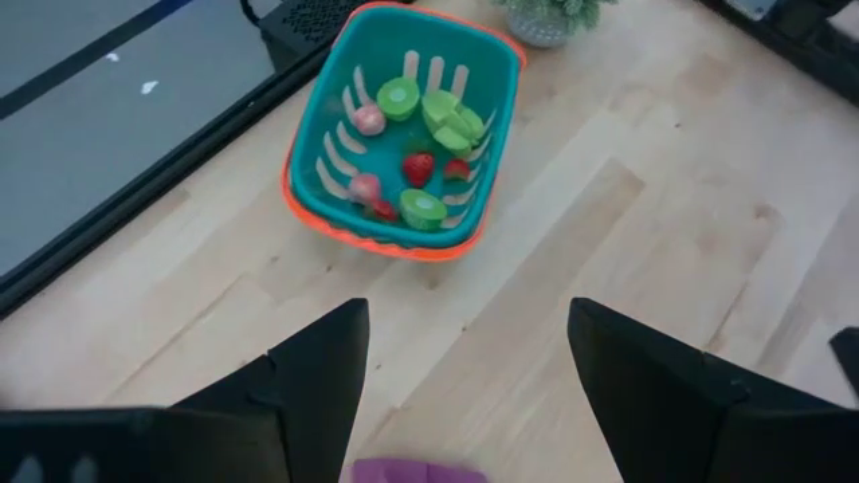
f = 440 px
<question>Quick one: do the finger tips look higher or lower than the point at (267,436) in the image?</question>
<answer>Higher.</answer>
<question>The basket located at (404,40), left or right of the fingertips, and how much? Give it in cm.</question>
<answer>3.9 cm left.</answer>
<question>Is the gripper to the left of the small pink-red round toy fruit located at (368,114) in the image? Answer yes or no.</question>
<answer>No.</answer>
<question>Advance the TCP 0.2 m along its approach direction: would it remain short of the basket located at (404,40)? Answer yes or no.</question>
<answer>Yes.</answer>
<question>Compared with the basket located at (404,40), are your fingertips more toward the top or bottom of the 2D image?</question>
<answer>Bottom.</answer>
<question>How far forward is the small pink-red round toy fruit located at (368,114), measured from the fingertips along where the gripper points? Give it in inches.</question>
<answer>14.0 in.</answer>
